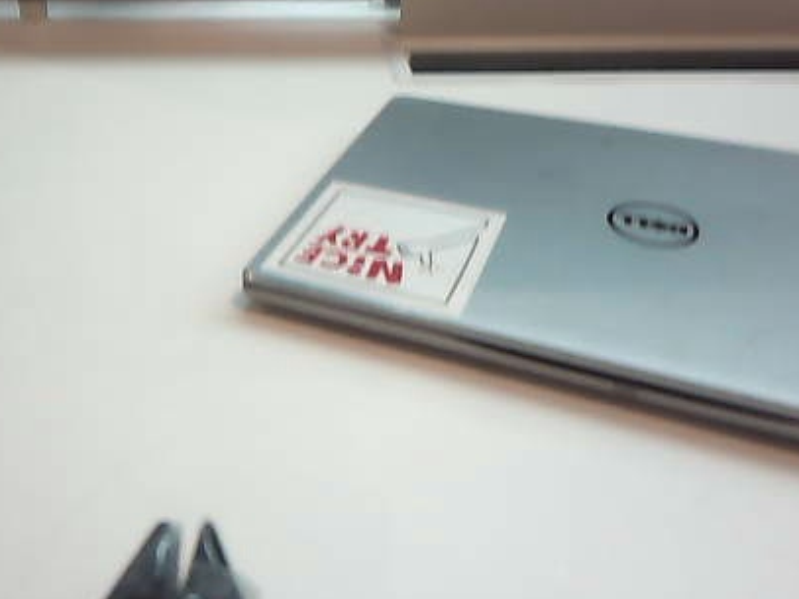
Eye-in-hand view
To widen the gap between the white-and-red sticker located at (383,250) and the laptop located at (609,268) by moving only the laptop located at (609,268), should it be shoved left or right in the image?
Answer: right
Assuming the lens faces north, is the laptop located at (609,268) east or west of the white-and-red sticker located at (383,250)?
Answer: east
